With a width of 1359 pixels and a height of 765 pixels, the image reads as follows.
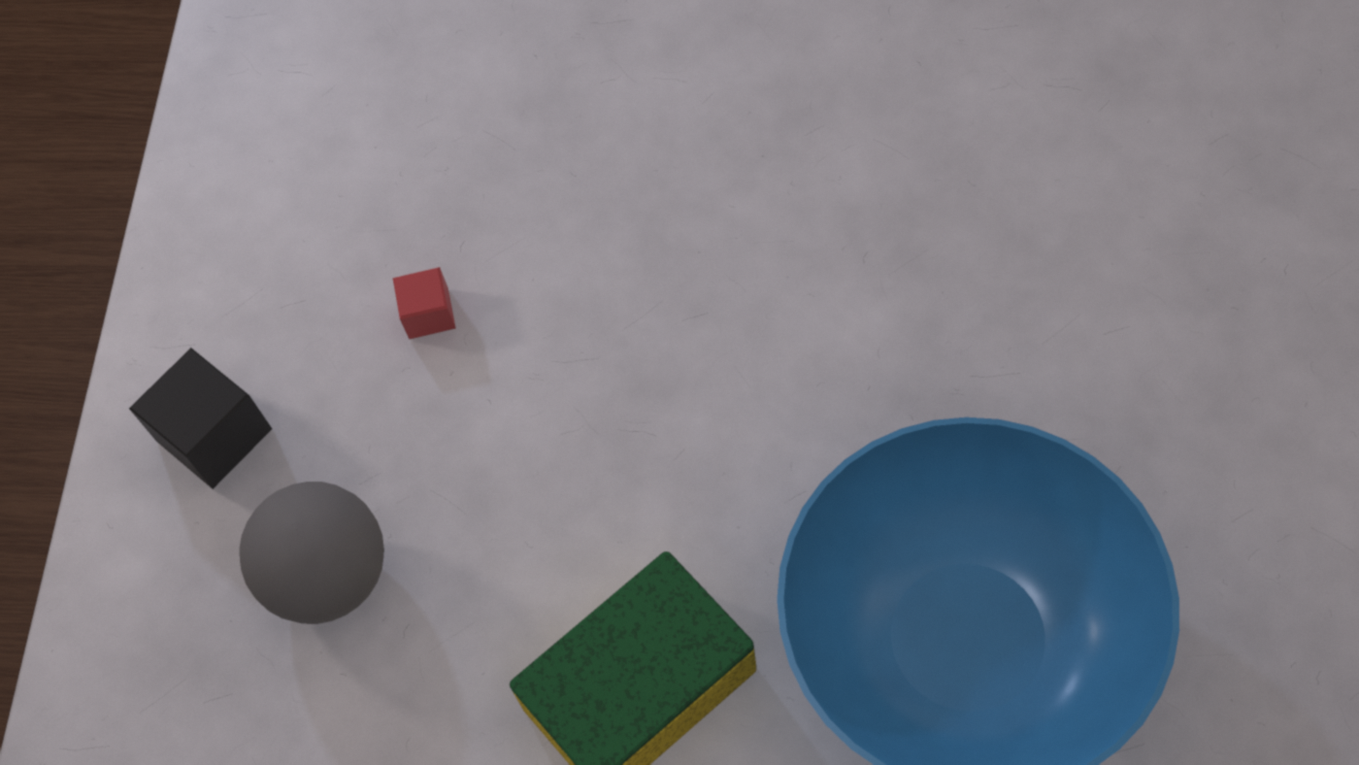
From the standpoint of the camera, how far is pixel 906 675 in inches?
32.40

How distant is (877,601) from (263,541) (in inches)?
11.18

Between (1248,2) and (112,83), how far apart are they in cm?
135.5

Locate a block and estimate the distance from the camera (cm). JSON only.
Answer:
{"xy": [423, 303], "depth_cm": 90.3}

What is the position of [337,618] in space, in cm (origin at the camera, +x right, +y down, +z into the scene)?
(-16.0, 11.1, 83.6)

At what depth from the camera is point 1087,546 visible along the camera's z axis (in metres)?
0.823

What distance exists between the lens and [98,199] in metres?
1.888

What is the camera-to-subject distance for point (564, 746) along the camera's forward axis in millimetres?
783

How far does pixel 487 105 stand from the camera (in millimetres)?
983

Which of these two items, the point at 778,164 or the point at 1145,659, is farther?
the point at 778,164

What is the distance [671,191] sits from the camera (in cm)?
95.0

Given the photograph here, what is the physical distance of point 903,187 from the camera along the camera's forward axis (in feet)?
3.086

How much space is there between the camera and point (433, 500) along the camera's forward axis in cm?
88.3

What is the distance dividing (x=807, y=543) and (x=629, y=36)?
1.099 ft

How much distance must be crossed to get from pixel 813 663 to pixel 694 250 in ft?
0.795

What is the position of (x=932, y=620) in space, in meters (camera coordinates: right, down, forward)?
(0.118, 0.111, 0.833)

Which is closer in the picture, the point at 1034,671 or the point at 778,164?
the point at 1034,671

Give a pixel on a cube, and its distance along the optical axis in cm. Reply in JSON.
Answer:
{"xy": [201, 417], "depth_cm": 86.5}

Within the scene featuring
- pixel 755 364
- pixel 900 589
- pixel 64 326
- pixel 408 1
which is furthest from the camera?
pixel 64 326
